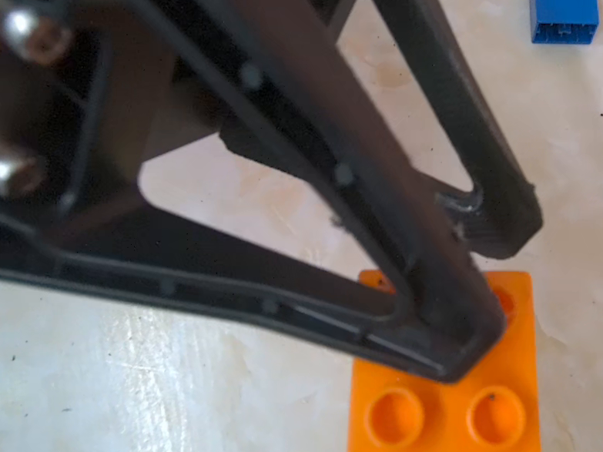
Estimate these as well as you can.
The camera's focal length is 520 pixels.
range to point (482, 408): 3 in
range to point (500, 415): 3 in
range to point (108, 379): 10 in
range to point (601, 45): 10 in
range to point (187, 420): 9 in
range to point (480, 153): 4 in
